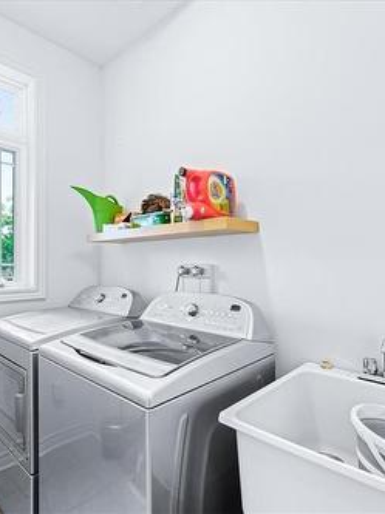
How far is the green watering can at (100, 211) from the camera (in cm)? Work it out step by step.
Opposite edges: (74, 185), (100, 231)
True span: about 33.5 cm
Span in pixels = sqrt((100 - 74)^2 + (231 - 185)^2) = 53 px
Focal length: about 330 px
Depth = focal length * true span / span in pixels = 330 * 33.5 / 53 = 208.6 cm
